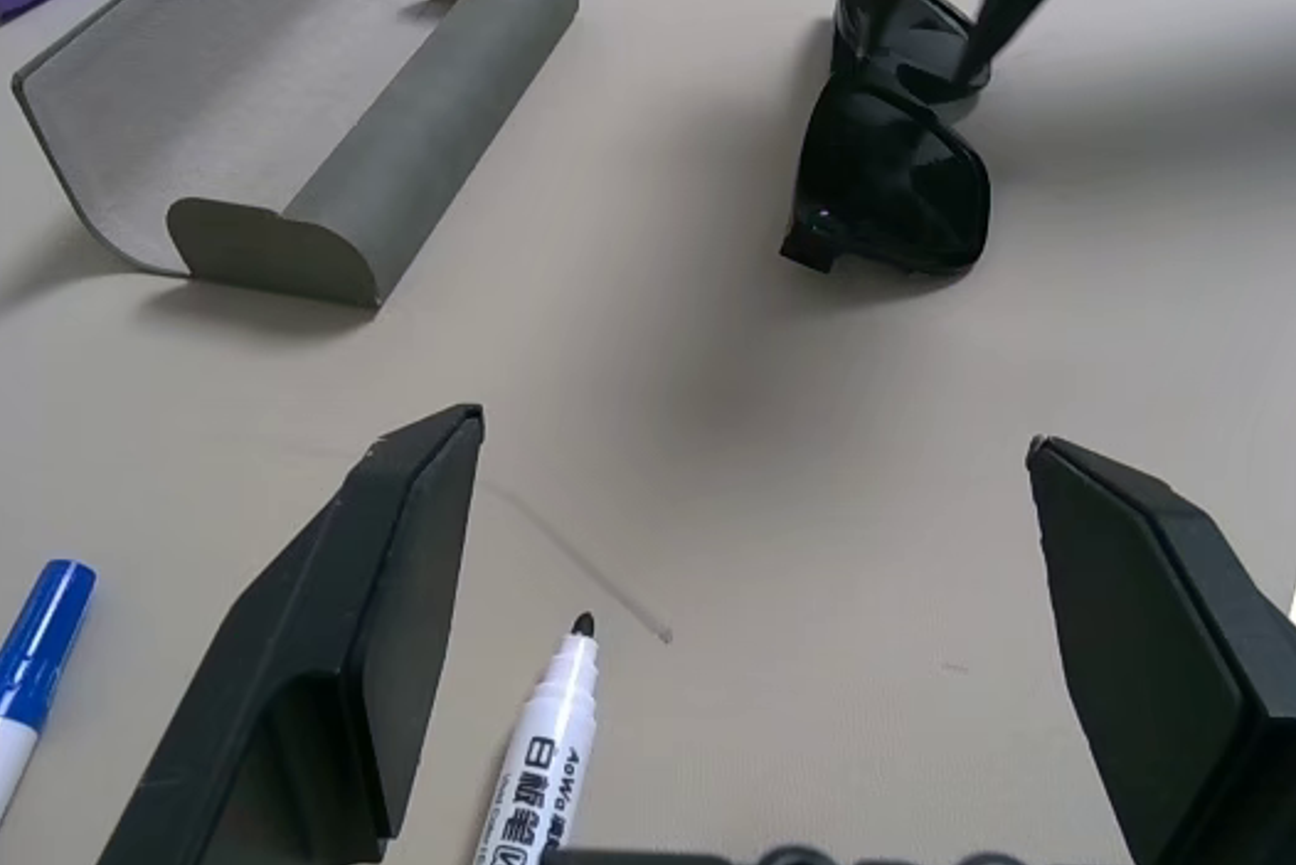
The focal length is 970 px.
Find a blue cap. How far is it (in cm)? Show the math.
Location: (18, 683)
Edge pixels: (2, 716), (59, 561)
Size in pixels = √((59 − 2)² + (716 − 561)²) = 165 px
Actual size ≈ 3.1 cm
Distance = focal length × actual size / size in pixels = 970 × 3.1 / 165 = 18.2 cm
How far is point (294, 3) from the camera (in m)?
0.32
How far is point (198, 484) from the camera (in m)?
0.22
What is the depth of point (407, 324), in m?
0.25
